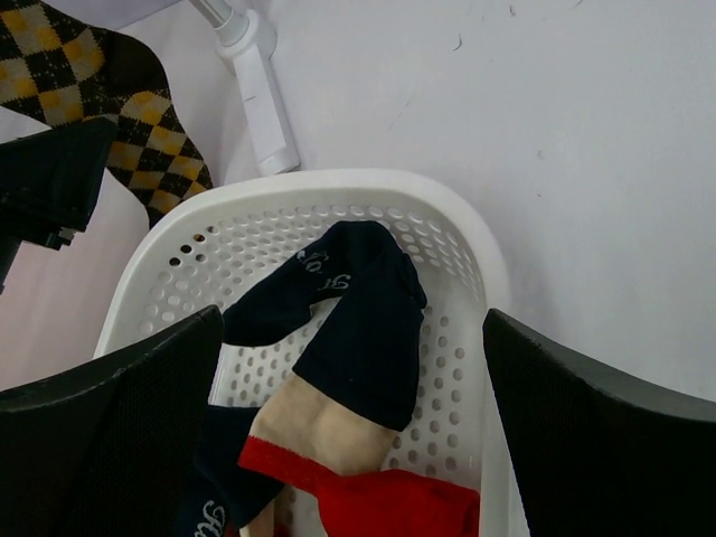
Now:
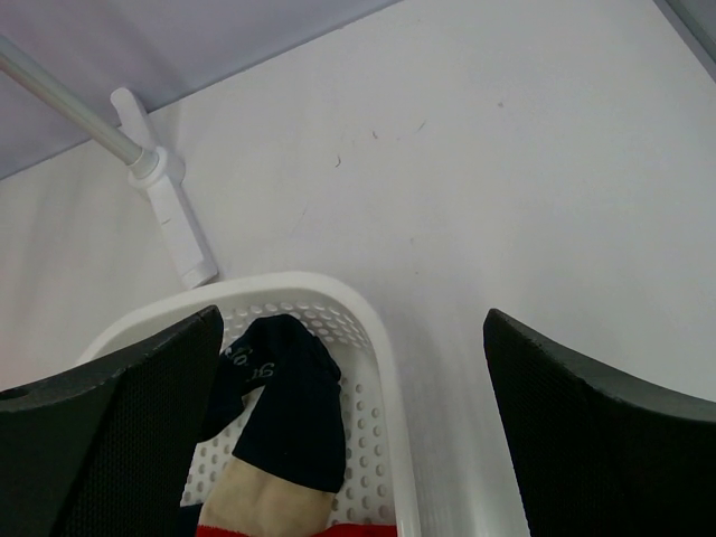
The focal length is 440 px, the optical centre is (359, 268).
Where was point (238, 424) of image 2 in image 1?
[303, 334]
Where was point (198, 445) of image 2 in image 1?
[257, 349]
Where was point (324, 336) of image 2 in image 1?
[414, 254]
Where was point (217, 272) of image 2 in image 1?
[299, 162]
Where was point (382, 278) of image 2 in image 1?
[492, 195]
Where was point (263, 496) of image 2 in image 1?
[320, 419]
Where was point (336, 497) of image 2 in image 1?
[399, 435]
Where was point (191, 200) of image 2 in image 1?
[280, 77]
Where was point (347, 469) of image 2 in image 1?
[416, 408]
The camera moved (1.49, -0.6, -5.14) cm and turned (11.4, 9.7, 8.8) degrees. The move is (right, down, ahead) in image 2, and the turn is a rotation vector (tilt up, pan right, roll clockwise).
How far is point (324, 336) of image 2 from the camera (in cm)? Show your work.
In image 1: (414, 254)
Lens distortion: small
Corrected for the turn = (414, 254) rotated by (-11.4, -9.7, -8.8) degrees = (343, 339)
Disparity in x = 343 − 324 = 19 px
Pixels from centre = 343 − 359 = -16 px
Depth = (focal length × move right − pixels from centre × move ahead) / disparity = (440 × 1.49 − (-16) × (-5.14)) / 19 = (655.6 − 82.24) / 19 = 573.36 / 19 = 30.2 cm
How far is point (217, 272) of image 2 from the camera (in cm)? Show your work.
In image 1: (299, 162)
Lens distortion: small
Corrected for the turn = (299, 162) rotated by (-11.4, -9.7, -8.8) degrees = (214, 265)
Disparity in y = 265 − 272 = -7 px, too small to triangulate
Depth ≈ 40.0 cm
